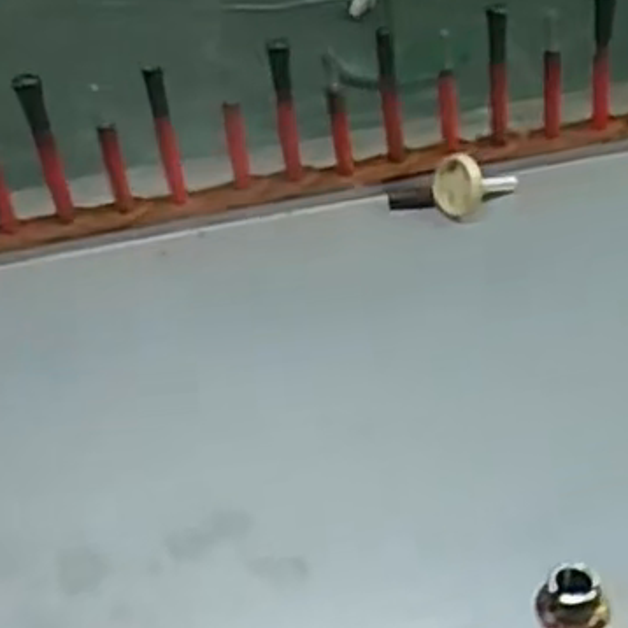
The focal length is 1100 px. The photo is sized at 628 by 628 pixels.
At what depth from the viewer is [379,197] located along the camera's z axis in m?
1.092

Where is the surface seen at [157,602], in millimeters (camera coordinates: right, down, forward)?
(-97, 179, 698)

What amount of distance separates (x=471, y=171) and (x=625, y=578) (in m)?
0.401

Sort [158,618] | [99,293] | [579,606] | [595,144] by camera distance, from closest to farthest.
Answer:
[579,606] → [158,618] → [99,293] → [595,144]

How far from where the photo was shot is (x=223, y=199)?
3.592ft

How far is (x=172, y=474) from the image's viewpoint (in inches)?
33.55

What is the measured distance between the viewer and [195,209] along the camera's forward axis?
1086 millimetres

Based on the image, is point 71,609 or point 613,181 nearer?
point 71,609

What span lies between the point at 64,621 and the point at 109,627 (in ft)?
0.102

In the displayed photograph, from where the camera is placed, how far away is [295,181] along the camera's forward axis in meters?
1.088

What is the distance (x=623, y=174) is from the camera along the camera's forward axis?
110.8 centimetres

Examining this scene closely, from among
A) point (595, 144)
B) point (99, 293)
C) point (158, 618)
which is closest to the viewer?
point (158, 618)

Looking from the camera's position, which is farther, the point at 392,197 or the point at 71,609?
the point at 392,197

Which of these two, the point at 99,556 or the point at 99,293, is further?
the point at 99,293

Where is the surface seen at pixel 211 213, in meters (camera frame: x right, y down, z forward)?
(-0.100, -0.099, 1.080)

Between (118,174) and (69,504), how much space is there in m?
0.355

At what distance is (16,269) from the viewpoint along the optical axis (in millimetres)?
1002

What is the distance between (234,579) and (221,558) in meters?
0.021

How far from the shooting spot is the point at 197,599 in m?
0.695

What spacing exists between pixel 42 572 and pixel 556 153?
669mm

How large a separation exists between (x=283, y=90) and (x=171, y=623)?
0.542 metres

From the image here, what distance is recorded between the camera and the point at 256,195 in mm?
1083

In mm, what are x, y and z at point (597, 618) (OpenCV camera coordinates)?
(114, 123, 437)
